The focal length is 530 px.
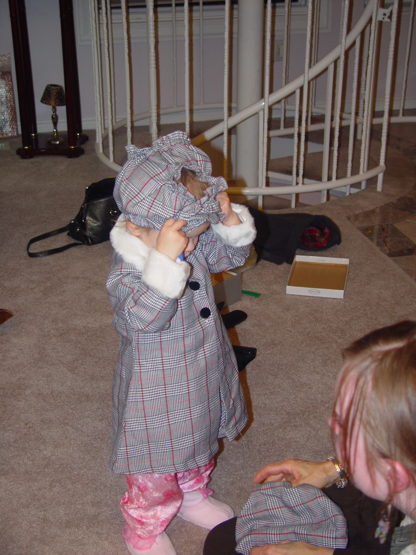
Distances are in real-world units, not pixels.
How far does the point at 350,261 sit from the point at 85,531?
144 cm

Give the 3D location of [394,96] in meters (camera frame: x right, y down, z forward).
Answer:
(1.54, -1.50, 4.34)

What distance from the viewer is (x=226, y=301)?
1832 millimetres

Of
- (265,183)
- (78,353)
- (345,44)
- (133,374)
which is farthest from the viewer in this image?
(265,183)

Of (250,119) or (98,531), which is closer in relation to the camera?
(98,531)

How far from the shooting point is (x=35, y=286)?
197cm

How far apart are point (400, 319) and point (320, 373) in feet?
1.38

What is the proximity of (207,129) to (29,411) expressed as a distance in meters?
2.73

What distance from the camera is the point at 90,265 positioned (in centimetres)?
212

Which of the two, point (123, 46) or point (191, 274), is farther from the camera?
point (123, 46)

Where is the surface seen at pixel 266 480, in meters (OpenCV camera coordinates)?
(0.11, 0.37, 0.97)

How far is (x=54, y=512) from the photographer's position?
45.0 inches

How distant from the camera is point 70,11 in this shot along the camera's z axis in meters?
3.04

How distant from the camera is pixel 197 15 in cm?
376

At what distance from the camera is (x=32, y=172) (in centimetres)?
310

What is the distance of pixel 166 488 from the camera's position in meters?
1.07

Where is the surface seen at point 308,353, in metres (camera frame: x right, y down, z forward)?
(0.31, 0.23, 1.61)

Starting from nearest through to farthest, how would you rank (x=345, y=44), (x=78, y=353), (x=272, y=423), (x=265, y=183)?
1. (x=272, y=423)
2. (x=78, y=353)
3. (x=345, y=44)
4. (x=265, y=183)

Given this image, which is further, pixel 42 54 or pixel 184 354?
pixel 42 54

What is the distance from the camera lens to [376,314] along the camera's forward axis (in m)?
1.79

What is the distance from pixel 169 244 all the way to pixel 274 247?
4.23 ft

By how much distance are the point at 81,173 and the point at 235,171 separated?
911 millimetres

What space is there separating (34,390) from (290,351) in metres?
0.76
